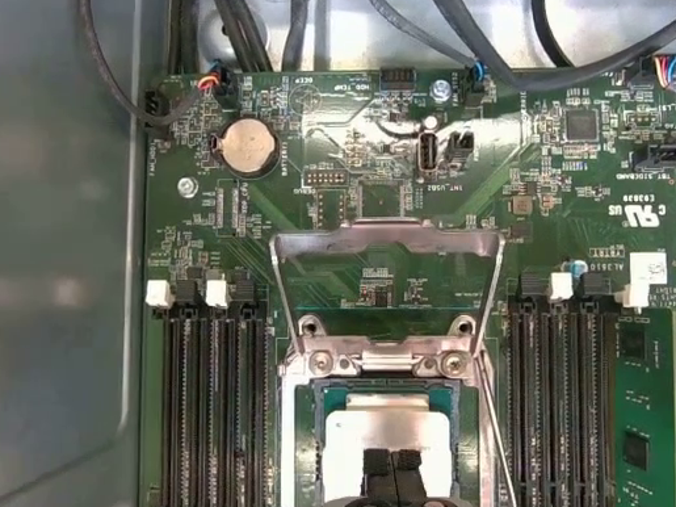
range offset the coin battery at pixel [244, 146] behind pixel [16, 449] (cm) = 5.9
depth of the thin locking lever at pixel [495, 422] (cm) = 17.9
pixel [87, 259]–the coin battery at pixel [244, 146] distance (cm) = 6.6
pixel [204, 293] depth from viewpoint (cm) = 18.3
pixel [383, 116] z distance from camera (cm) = 19.5
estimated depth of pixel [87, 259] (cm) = 16.6
